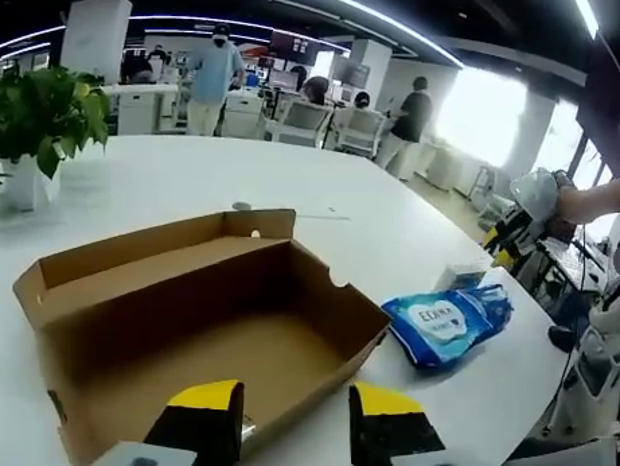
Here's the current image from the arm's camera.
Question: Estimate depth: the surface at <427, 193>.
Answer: ~373.5 centimetres.

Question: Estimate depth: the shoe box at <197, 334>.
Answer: ~28.2 centimetres.

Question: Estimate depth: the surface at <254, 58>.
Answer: ~523.9 centimetres.

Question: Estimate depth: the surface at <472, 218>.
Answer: ~343.1 centimetres.

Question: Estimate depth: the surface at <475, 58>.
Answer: ~360.1 centimetres.

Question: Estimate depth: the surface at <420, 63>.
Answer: ~459.3 centimetres.

